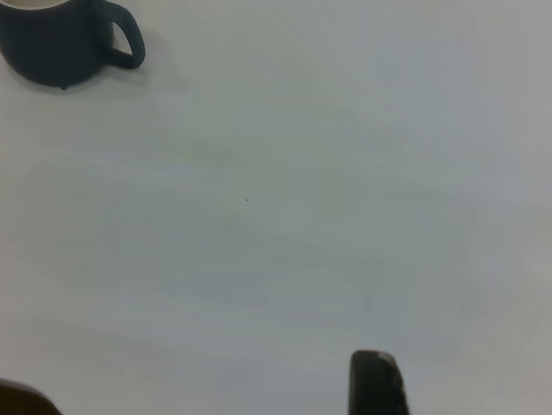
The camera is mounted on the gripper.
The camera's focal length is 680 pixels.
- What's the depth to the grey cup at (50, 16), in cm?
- 49.9 cm
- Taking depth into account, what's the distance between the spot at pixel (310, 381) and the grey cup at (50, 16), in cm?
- 32.1 cm
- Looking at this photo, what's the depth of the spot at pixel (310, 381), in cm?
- 46.3 cm
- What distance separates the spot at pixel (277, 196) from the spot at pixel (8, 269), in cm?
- 20.6 cm
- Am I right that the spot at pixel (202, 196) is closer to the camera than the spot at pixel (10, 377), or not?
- no
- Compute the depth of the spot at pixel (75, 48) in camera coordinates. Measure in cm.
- 53.8 cm
